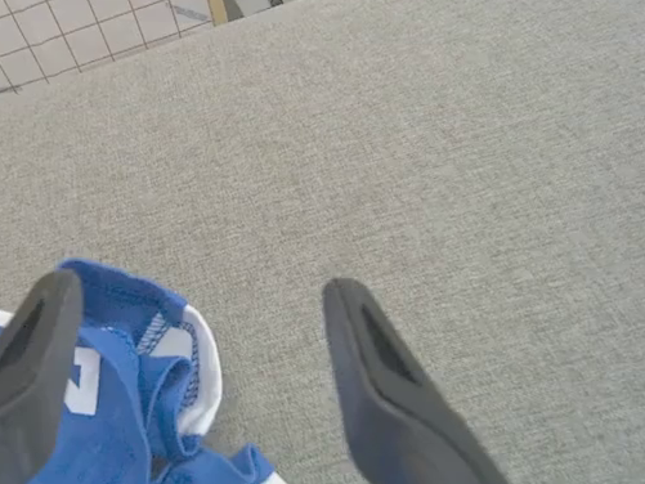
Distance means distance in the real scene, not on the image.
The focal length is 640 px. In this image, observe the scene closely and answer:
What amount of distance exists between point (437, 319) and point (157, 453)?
9.0 cm

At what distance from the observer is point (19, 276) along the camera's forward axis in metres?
0.226

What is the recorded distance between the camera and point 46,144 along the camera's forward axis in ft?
0.926

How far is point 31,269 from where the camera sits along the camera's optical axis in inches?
8.91

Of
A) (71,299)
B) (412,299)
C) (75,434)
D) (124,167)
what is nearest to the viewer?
(71,299)

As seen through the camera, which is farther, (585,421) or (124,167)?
(124,167)

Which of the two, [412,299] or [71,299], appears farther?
[412,299]

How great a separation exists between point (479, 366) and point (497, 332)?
0.012 m

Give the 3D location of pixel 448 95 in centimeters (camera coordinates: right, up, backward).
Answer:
(4.8, 5.7, -26.3)

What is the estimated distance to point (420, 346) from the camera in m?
0.194

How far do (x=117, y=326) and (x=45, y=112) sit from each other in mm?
179

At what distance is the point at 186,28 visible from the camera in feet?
2.654

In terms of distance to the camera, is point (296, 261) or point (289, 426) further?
point (296, 261)

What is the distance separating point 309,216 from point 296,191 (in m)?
0.014

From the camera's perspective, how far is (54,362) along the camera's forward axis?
0.084 meters

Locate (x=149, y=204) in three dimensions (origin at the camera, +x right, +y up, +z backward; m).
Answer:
(-0.066, 0.015, -0.242)

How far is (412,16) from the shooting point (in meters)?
0.307

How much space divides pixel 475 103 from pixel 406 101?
25 mm

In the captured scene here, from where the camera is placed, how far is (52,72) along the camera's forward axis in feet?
2.586

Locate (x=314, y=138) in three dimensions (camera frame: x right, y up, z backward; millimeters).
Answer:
(-3, 41, -256)

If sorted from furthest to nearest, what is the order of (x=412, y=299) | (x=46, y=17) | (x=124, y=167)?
1. (x=46, y=17)
2. (x=124, y=167)
3. (x=412, y=299)

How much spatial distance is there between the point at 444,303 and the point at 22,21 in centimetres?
72.7

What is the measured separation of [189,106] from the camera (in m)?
0.286
